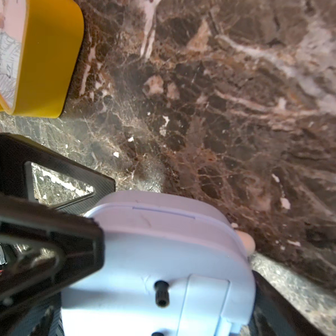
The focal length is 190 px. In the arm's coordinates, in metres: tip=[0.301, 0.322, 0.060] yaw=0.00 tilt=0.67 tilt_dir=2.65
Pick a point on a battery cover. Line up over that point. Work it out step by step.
Battery cover: pixel (205, 303)
Spot straight below the gripper: (151, 280)
Offset right in the image ≈ 0.027 m
Offset up in the image ≈ 0.002 m
Image right, in the arm's axes = (cos(yaw), sin(yaw)) = (cos(0.00), sin(0.00)) = (1.000, 0.000)
Image up, in the arm's axes = (-sin(yaw), cos(yaw)) = (0.000, 1.000)
Move = offset right * image right + offset up * image up = 0.027 * (1.000, 0.000) + 0.002 * (0.000, 1.000) = (0.027, 0.002) m
Goal = tip + move = (0.301, 0.322) + (0.027, 0.002) = (0.328, 0.324) m
Distance to move = sqrt(0.027^2 + 0.002^2) = 0.027 m
Lined up before moving (within 0.02 m)? 0.027 >= 0.02, so no
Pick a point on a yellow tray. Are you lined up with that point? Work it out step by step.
Yellow tray: pixel (46, 63)
Spot straight below the gripper: (151, 280)
Offset right in the image ≈ -0.111 m
Offset up in the image ≈ 0.120 m
Image right, in the arm's axes = (cos(yaw), sin(yaw)) = (cos(0.00), sin(0.00)) = (1.000, 0.000)
Image up, in the arm's axes = (-sin(yaw), cos(yaw)) = (0.000, 1.000)
Move = offset right * image right + offset up * image up = -0.111 * (1.000, 0.000) + 0.120 * (0.000, 1.000) = (-0.111, 0.120) m
Goal = tip + move = (0.301, 0.322) + (-0.111, 0.120) = (0.190, 0.442) m
Distance to move = sqrt((-0.111)^2 + 0.120^2) = 0.163 m
Lined up (within 0.02 m)? 0.163 >= 0.02, so no
